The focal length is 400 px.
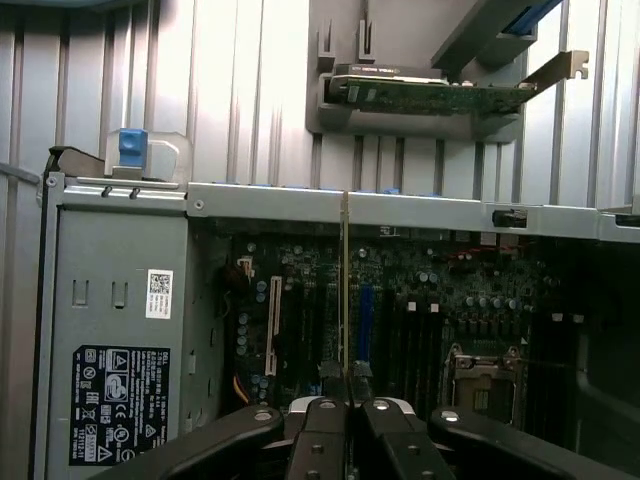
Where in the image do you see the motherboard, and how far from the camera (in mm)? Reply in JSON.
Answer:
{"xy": [439, 289], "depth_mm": 364}

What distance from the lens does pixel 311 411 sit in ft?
0.334

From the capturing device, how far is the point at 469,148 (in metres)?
0.384

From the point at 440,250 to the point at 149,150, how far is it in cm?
25.5

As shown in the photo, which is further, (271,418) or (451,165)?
(451,165)

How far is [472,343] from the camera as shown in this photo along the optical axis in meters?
0.365

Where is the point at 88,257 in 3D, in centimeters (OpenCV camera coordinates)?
(-12.0, 0.7, 20.3)

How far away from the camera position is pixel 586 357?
1.204 ft

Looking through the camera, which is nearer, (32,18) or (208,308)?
(208,308)

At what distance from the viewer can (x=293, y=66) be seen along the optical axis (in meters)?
0.370

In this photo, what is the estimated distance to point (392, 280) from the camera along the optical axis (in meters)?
0.361

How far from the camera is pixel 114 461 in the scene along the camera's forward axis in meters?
0.206

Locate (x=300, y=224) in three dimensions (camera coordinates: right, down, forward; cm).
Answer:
(-1.1, -1.2, 23.8)

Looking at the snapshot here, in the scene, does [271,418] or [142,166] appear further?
[142,166]

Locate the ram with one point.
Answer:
[345,289]

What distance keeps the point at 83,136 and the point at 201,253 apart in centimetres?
21.4

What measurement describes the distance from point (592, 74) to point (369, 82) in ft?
0.846

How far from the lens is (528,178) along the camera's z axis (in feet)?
1.269

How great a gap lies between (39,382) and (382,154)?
1.029 feet
